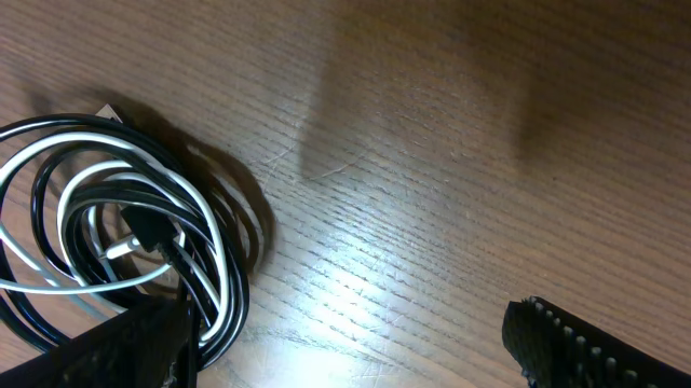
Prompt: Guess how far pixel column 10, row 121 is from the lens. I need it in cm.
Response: around 15.9 centimetres

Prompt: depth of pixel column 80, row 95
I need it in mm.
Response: around 149 millimetres

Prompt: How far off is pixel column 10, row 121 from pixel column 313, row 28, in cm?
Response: around 14.8 centimetres

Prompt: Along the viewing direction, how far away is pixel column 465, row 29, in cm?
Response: around 11.9 centimetres

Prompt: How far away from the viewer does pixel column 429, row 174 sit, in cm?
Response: around 13.9 centimetres

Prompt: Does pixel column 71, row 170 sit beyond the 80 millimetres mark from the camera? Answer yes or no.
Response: yes

